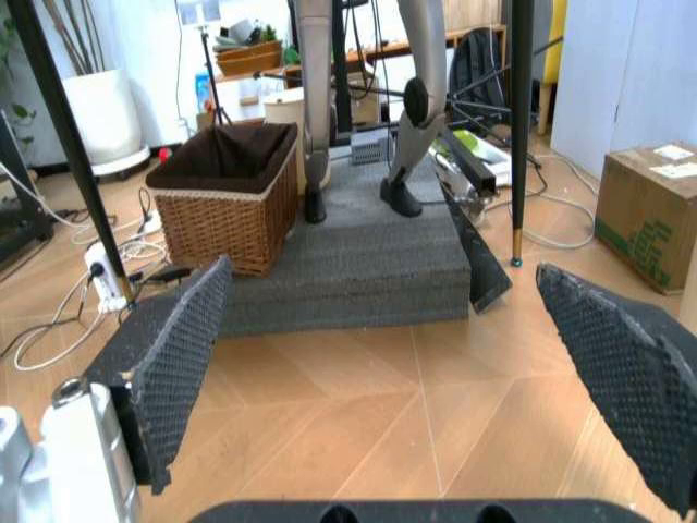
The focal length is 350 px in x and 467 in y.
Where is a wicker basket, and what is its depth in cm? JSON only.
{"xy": [223, 190], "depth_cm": 88.8}
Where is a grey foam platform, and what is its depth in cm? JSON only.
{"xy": [349, 263], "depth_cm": 96.4}
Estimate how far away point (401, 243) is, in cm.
100.7
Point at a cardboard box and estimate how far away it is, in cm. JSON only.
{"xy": [648, 214], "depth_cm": 90.4}
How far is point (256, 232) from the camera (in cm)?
92.5
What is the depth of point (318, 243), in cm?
106.7
